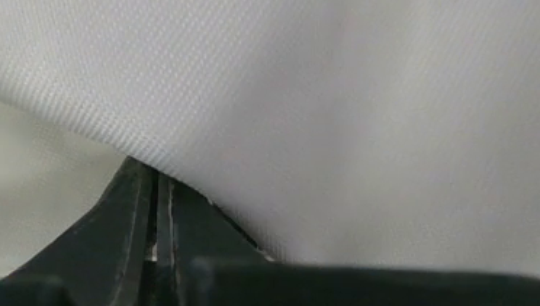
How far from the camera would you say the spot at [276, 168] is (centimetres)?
12.6
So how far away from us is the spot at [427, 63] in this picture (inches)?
5.4
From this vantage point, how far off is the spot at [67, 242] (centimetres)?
9.0
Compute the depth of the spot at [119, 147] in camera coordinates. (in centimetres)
11.3
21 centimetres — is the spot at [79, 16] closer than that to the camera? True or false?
true
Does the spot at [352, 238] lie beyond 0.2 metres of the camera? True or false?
false
